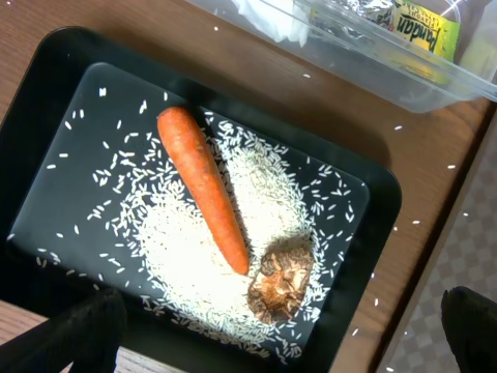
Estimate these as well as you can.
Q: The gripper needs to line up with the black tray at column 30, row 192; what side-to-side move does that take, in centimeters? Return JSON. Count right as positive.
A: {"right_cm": -19.4}
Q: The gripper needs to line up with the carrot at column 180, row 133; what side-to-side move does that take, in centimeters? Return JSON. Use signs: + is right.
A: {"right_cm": -7.3}
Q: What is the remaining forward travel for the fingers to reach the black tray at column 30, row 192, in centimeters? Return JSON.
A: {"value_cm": 15.6}
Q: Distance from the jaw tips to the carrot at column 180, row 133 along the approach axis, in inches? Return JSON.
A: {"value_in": 6.3}
